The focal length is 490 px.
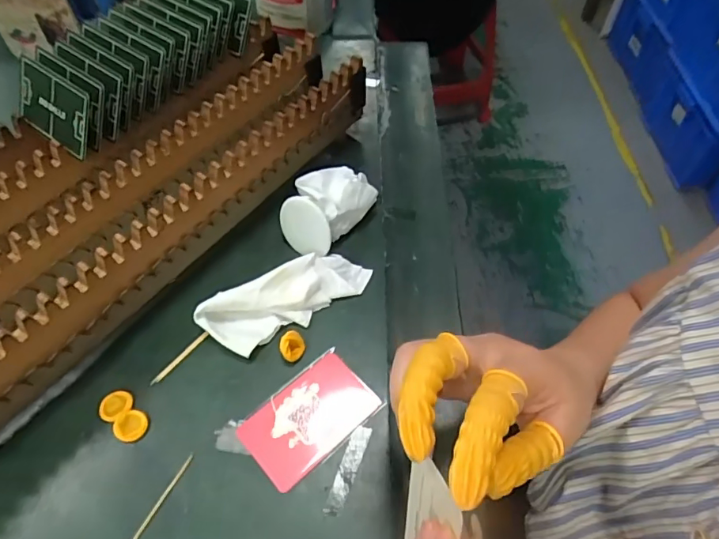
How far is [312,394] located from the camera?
34.1cm

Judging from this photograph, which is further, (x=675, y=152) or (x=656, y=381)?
(x=675, y=152)

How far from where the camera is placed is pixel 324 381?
0.35m

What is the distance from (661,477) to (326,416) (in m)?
0.20

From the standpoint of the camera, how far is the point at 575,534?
310mm

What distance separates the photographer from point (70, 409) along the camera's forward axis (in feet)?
1.11

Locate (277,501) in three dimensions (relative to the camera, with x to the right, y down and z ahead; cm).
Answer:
(-5.1, 14.5, 30.5)

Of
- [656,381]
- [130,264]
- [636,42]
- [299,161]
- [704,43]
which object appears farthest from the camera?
[636,42]

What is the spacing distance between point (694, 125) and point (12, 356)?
1687 millimetres

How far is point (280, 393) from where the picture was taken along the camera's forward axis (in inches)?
13.50

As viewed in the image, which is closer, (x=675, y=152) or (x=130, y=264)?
(x=130, y=264)

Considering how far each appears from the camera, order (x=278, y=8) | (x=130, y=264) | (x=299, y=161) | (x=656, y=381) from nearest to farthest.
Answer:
(x=656, y=381)
(x=130, y=264)
(x=299, y=161)
(x=278, y=8)

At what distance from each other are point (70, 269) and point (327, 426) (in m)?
0.22

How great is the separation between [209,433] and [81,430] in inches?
3.36

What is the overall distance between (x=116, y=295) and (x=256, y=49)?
27.4 centimetres

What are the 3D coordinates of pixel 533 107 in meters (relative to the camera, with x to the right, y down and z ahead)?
(0.620, -0.579, 1.711)

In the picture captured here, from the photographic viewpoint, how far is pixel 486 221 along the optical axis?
1.36 m

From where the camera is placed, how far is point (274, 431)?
32.9 centimetres

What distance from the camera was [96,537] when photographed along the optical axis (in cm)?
29.5

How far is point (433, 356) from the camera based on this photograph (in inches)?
9.01

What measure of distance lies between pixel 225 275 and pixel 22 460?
182 mm

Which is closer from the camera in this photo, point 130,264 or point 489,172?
point 130,264

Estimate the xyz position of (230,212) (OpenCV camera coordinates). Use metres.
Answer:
(-0.103, -0.046, 0.390)
